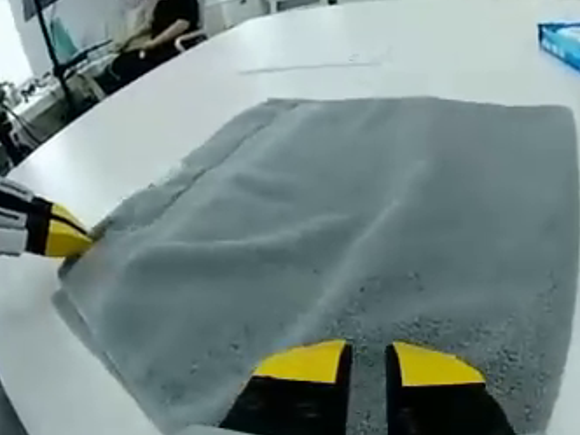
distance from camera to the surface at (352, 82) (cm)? Approximately 45 cm.
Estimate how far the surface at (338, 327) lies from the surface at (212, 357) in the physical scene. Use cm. Approximately 7 cm.
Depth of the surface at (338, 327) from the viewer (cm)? Approximately 18 cm.
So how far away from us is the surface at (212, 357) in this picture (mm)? Approximately 192 mm.
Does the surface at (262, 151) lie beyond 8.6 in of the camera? Yes.
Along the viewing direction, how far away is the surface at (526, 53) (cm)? Approximately 39 cm.
